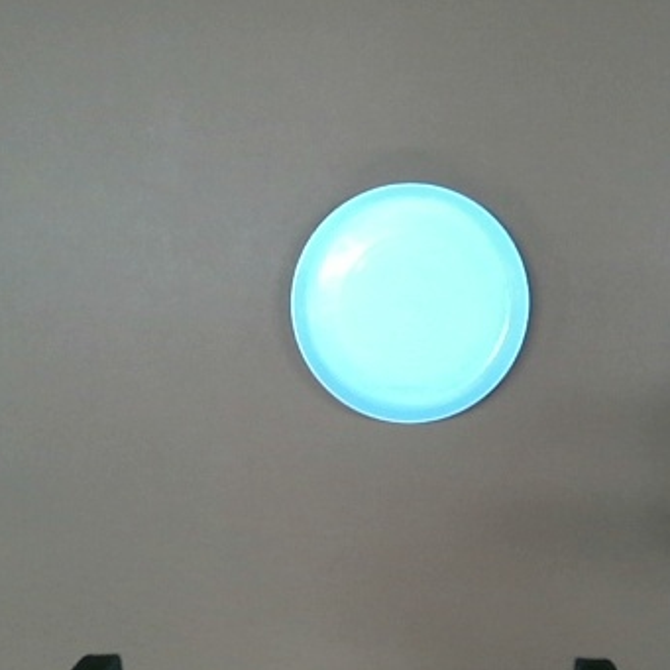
What's the light blue plate located at (409, 281)'s width? (Unit: centimeters) Round it. Tell me briefly.
roughly 19 centimeters
From where this photo was taken, how far away is the light blue plate located at (409, 281)? (Unit: centimeters) Round it. Tell me briefly.
About 60 centimeters.
